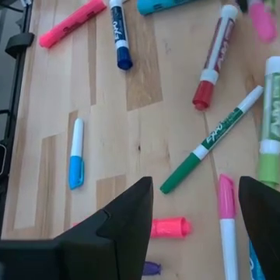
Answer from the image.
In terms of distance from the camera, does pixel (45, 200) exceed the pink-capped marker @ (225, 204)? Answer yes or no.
yes
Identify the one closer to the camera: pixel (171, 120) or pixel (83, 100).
pixel (171, 120)
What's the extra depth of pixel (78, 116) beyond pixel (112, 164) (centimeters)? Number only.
5.1
